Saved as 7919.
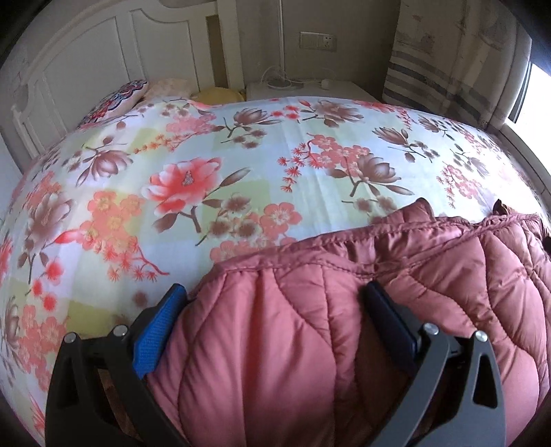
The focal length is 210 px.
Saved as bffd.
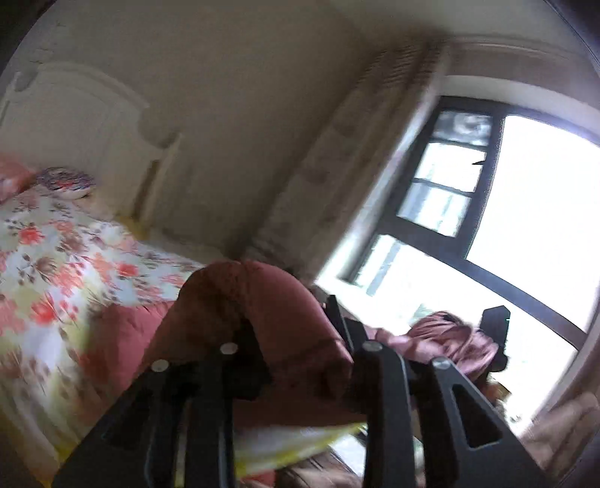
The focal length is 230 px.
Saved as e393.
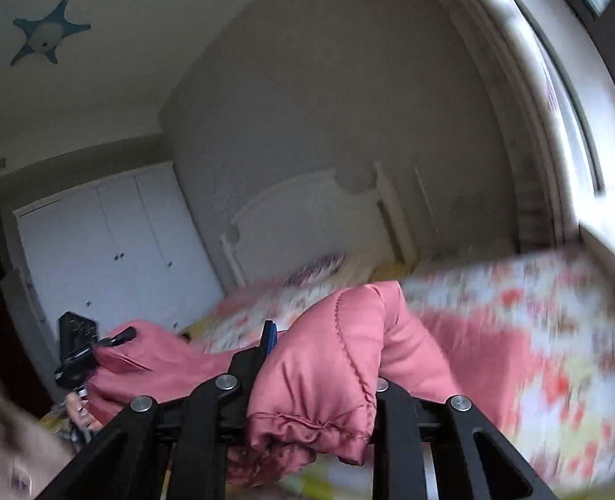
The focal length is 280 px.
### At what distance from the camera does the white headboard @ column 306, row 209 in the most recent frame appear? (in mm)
1733 mm

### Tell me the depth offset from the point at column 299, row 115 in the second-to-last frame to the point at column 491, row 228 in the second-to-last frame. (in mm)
-443 mm

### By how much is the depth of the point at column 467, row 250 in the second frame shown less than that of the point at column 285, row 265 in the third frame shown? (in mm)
932 mm

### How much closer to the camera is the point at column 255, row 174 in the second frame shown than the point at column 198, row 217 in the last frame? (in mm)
1007 mm

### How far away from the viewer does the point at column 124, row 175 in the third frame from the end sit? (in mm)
177 mm

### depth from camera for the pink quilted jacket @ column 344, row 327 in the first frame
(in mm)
95 mm

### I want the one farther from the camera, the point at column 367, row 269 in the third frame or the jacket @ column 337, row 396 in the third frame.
the point at column 367, row 269 in the third frame

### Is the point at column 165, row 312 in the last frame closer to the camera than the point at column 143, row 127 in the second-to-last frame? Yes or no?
no

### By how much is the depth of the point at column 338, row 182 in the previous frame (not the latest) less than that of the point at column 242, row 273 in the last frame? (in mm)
1062 mm

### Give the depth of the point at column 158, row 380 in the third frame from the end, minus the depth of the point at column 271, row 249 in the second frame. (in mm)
-1283 mm

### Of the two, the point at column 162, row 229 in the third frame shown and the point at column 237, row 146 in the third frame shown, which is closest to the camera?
the point at column 237, row 146 in the third frame shown

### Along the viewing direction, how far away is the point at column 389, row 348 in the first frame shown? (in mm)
73 mm

